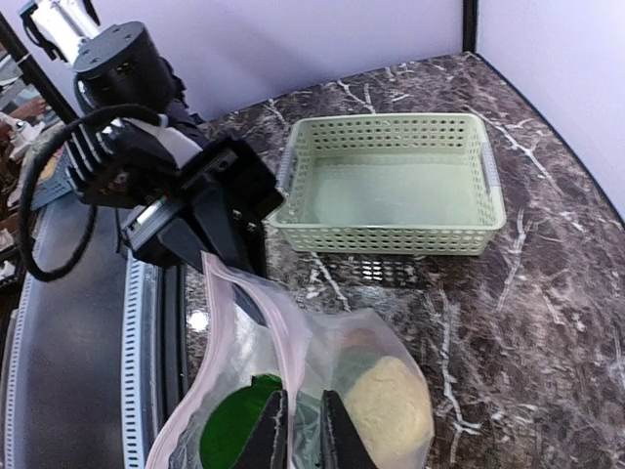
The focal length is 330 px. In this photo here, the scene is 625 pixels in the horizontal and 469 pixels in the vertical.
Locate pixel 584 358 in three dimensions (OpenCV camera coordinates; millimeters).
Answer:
(356, 155, 300)

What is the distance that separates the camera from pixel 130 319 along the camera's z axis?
0.492 meters

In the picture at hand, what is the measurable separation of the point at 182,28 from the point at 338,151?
437 millimetres

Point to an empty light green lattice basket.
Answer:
(390, 186)

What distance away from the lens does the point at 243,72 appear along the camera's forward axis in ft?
2.313

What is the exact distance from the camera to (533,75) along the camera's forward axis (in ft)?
1.699

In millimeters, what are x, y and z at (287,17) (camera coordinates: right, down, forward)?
(-34, -468, 614)

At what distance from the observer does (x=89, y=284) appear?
56.1cm

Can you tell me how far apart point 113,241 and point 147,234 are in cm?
51.1

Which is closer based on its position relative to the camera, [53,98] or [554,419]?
[554,419]

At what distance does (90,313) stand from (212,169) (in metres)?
0.509

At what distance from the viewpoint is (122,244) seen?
58.8 cm

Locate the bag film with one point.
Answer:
(305, 434)

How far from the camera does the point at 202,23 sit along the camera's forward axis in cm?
59.2

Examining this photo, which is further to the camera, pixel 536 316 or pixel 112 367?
pixel 112 367

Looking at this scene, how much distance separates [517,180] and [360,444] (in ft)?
1.742

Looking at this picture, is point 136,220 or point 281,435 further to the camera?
point 136,220

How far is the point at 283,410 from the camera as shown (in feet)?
0.263

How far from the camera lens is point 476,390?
328 mm
